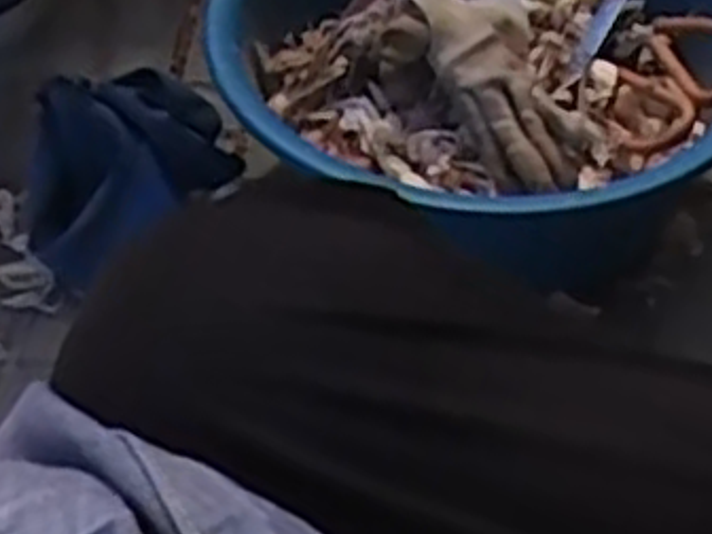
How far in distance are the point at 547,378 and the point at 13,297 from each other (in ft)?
1.779

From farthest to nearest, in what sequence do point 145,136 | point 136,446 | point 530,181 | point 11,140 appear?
point 11,140 > point 145,136 > point 530,181 > point 136,446

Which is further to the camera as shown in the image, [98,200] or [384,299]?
[98,200]

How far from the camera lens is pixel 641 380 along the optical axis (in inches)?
11.90

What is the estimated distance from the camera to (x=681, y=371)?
31.3 cm

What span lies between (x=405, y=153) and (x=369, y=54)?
0.204 feet

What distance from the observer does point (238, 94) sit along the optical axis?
702 millimetres

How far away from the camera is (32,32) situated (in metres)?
0.937

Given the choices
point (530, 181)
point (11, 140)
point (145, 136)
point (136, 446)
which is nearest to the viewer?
point (136, 446)

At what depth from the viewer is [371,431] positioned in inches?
11.11

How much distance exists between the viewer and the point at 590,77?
742 millimetres

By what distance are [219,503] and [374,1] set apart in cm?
56.9

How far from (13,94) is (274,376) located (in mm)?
656

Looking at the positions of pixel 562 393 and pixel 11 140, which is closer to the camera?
pixel 562 393

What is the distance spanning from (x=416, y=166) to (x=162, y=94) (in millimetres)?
165

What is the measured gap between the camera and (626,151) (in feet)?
2.363

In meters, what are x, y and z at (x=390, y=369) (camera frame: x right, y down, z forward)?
(0.008, 0.023, 0.286)

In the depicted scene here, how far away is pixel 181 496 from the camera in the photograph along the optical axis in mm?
254

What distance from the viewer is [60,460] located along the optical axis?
27.7 cm

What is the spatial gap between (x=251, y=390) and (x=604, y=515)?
84mm

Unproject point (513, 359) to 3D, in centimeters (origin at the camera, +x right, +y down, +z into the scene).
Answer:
(3.7, 2.2, 29.5)

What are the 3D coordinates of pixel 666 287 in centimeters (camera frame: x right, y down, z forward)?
(18.6, 1.2, 73.8)

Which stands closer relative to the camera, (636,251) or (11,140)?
(636,251)
